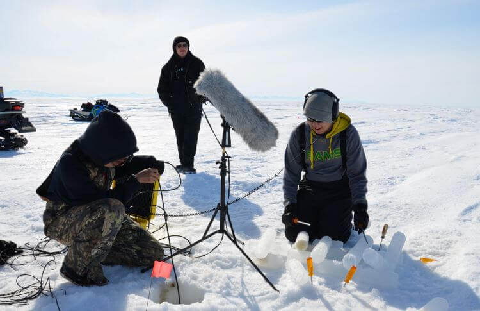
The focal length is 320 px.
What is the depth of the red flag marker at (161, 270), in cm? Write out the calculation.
Opposite edges: (152, 268), (171, 271)
Physical size across the line of sight ≈ 14.1 cm
Size in the image = √((171 - 152)² + (271 - 268)²) = 19 px
Distance = focal length · physical size / size in the image = 320 · 14.1 / 19 = 237.5 cm
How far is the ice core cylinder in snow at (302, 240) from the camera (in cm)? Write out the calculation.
Opposite edges: (302, 231), (302, 251)
Physical size across the line of sight ≈ 18.0 cm
Size in the image = 251 - 231 = 20 px
Distance = focal length · physical size / size in the image = 320 · 18.0 / 20 = 288.0 cm
